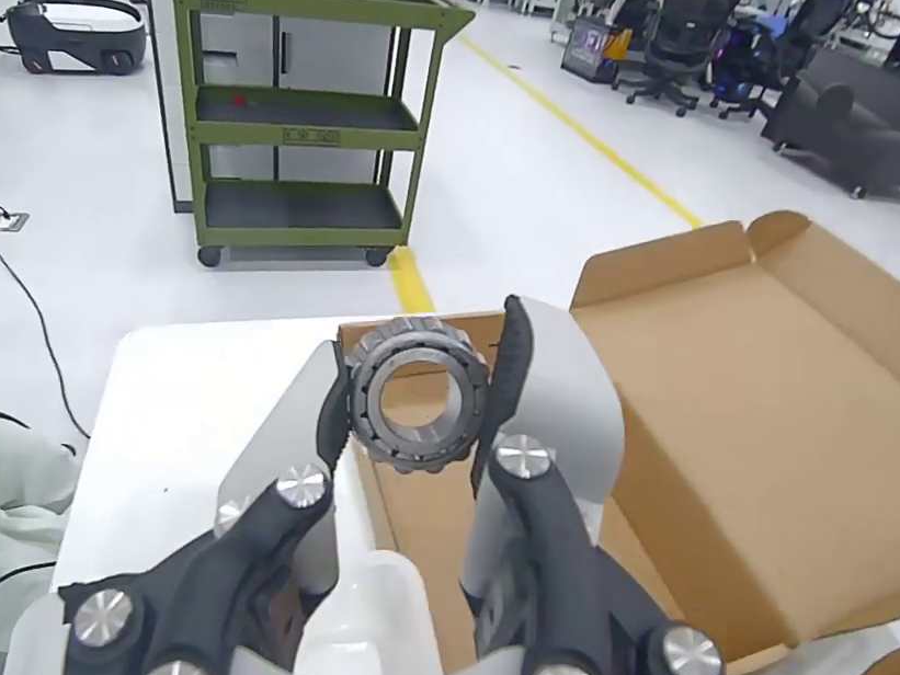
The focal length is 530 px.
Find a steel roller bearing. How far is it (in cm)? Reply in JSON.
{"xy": [403, 342], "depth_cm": 11.6}
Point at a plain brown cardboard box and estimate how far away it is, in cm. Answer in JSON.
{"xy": [832, 459], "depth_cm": 35.2}
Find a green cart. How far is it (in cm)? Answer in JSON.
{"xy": [238, 214], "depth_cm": 157.2}
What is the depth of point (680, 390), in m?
0.41
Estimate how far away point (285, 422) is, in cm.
10.3
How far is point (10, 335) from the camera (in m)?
1.30
